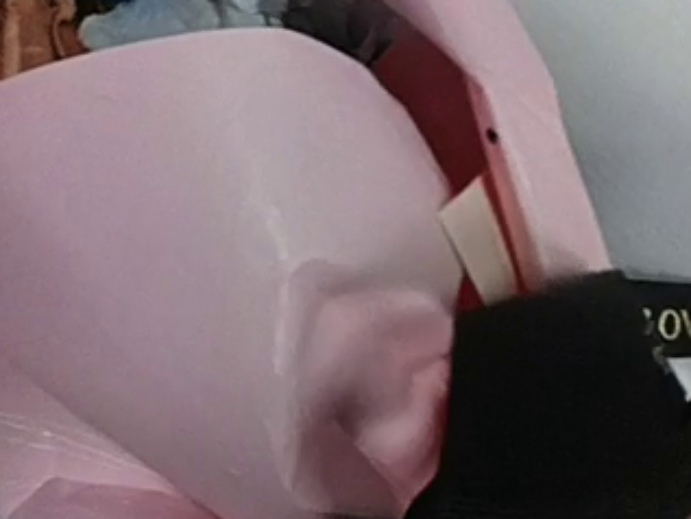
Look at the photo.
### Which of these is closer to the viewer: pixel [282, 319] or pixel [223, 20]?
Pixel [282, 319]

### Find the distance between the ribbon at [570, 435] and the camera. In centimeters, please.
About 9.5 centimetres

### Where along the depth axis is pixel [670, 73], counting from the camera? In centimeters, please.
About 26.2 centimetres

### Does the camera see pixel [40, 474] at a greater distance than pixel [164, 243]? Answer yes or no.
Yes

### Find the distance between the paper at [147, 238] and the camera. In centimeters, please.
About 9.8 centimetres

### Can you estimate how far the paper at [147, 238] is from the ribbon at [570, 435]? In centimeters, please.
About 6.3 centimetres

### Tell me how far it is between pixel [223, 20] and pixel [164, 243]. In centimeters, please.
About 6.8 centimetres

